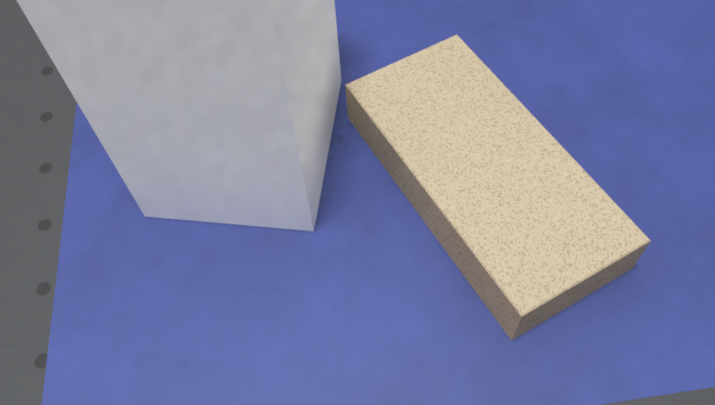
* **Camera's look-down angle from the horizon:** 57°
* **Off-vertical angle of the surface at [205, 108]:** 0°
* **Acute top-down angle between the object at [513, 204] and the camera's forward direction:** 26°
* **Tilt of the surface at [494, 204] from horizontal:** 0°
